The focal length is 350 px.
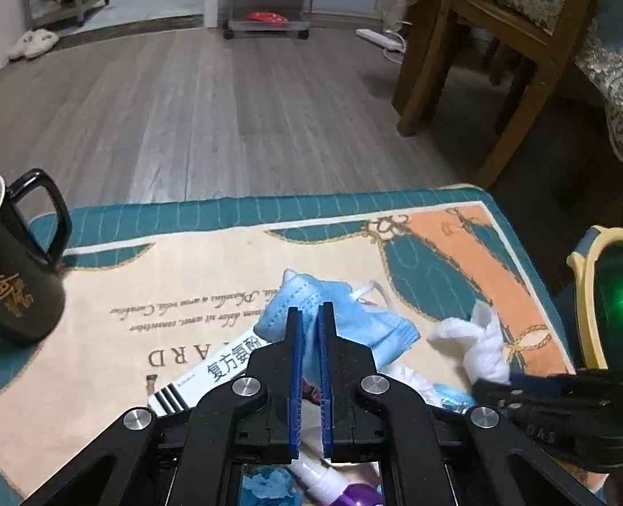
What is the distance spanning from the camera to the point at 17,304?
0.579 feet

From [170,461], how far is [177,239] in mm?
244

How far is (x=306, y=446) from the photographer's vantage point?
19.5 centimetres

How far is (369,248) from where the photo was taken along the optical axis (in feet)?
1.026

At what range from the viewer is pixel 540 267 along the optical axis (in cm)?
65.2

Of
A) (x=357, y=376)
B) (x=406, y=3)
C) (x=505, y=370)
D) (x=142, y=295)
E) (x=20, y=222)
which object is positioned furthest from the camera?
(x=406, y=3)

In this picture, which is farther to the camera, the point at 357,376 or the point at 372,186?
the point at 372,186

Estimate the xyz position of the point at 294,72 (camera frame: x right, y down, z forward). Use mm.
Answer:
(-56, -572, 1016)

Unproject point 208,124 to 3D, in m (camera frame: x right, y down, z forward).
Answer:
(-0.253, -0.310, 0.792)

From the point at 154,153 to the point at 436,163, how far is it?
66.0cm

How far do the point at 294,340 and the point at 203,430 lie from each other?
4.3cm

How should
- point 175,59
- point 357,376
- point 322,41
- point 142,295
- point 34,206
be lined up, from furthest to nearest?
1. point 322,41
2. point 175,59
3. point 34,206
4. point 142,295
5. point 357,376

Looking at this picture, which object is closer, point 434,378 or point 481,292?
point 434,378

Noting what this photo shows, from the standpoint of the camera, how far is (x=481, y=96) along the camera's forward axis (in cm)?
112.9

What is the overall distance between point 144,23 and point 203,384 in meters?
1.762

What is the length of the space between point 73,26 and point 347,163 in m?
1.837

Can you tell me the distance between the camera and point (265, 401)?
0.078 m

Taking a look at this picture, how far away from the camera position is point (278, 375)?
8.7 cm

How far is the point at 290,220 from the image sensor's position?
318mm

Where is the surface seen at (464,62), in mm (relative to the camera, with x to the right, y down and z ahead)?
(714, -871, 1349)

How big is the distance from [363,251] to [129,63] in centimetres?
117.5

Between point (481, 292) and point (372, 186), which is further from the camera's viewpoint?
point (372, 186)

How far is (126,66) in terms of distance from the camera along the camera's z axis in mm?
979
